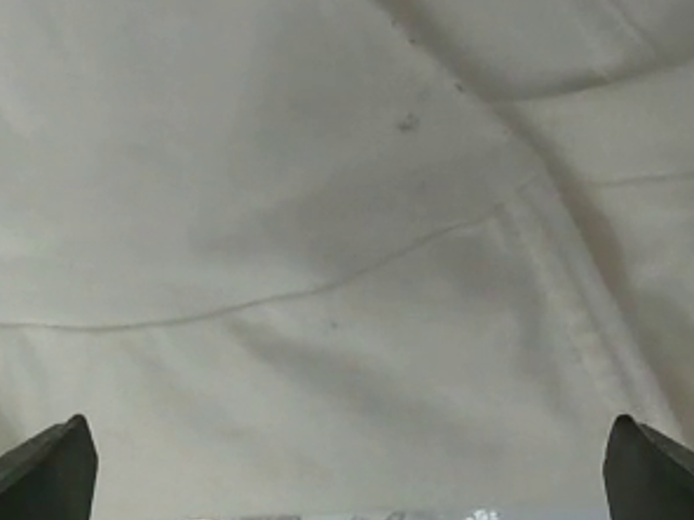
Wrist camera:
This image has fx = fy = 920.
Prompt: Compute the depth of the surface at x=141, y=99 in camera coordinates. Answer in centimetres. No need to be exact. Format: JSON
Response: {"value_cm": 22}

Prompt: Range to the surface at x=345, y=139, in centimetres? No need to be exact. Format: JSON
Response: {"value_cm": 21}

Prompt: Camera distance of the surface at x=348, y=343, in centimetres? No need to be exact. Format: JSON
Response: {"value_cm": 21}

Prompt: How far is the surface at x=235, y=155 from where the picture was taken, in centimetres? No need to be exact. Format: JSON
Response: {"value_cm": 21}

